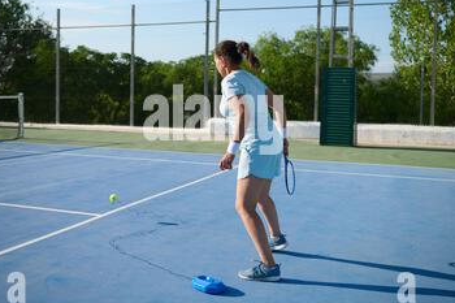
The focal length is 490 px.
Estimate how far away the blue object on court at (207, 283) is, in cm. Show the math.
Endpoints: (192, 280), (225, 290)
True span ≈ 25.8 cm
Span in the image = sqrt((225 - 192)^2 + (290 - 280)^2) = 34 px
Depth = focal length * true span / span in the image = 490 * 25.8 / 34 = 371.8 cm
